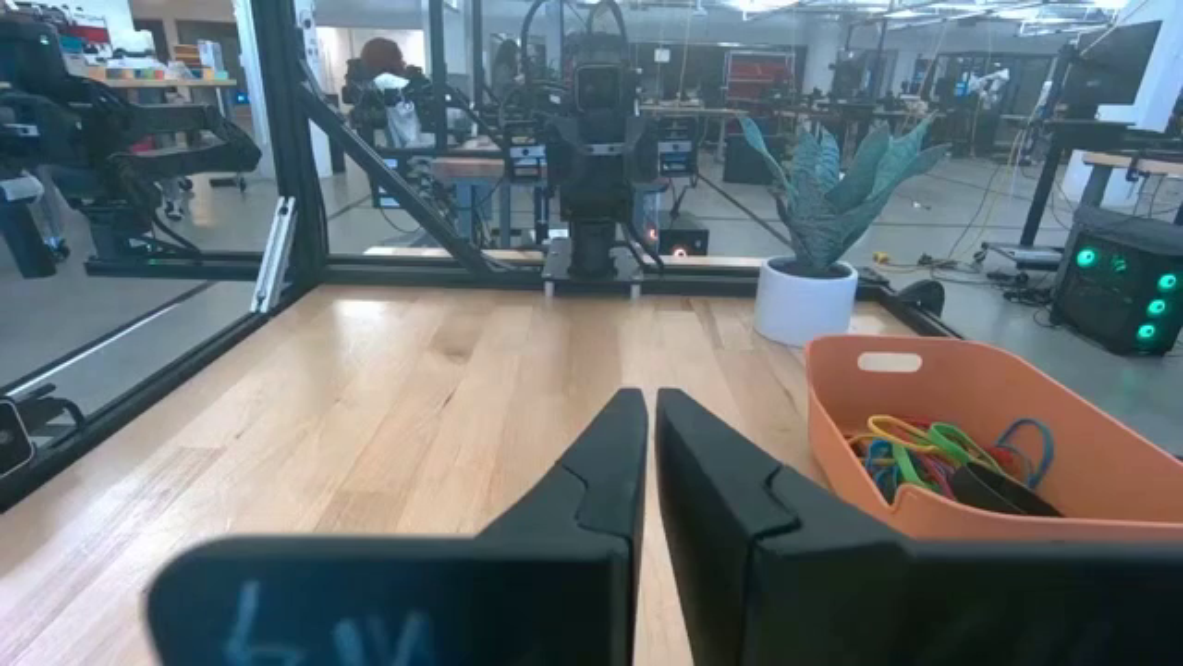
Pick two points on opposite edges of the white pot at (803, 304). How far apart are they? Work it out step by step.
Physical size ≈ 9.5 cm
Opposite edges: (756, 299), (852, 305)
Size in the image = √((852 − 756)² + (305 − 299)²) = 96 px
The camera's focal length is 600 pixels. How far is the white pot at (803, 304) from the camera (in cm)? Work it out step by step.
Distance from the camera = focal length × physical size ÷ size in the image = 600 × 9.5 ÷ 96 = 59.4 cm
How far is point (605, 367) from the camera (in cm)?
56.5
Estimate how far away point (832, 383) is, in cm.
44.2
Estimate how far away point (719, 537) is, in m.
0.072
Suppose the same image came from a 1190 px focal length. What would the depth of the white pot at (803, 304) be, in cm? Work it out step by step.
Distance from the camera = focal length × physical size ÷ size in the image = 1190 × 9.5 ÷ 96 = 117.8 cm
